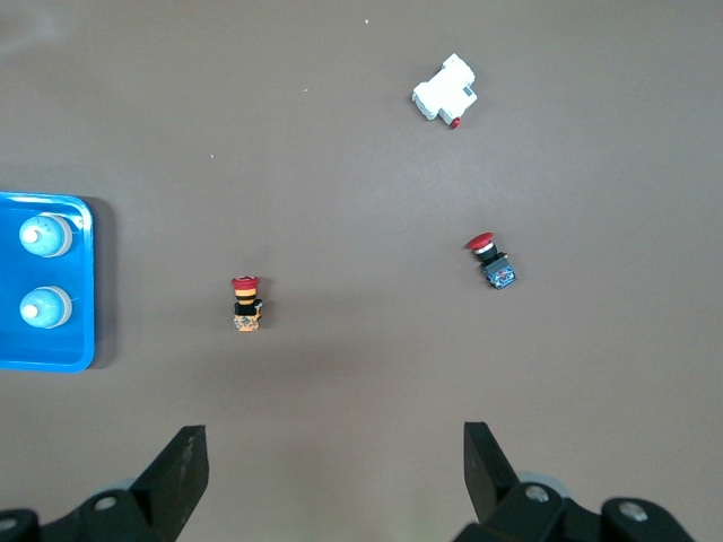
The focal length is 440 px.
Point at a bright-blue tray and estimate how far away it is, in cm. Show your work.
Location: (63, 349)
Edge pixels: (47, 194), (47, 370)
Size in pixels = 370 - 194 = 176 px
True size ≈ 26.3 cm
Distance from the camera = focal length * true size / size in pixels = 440 * 26.3 / 176 = 65.8 cm
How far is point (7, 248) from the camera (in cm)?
66.1
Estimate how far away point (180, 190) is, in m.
0.648
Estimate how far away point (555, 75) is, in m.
0.615
